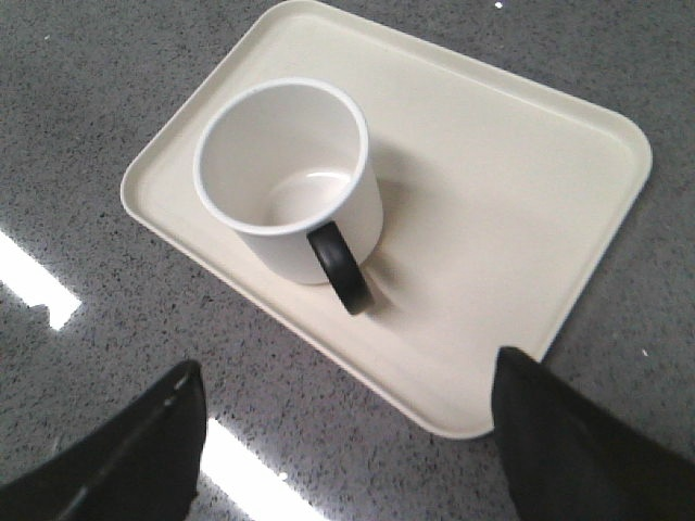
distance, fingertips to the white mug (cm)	25.2
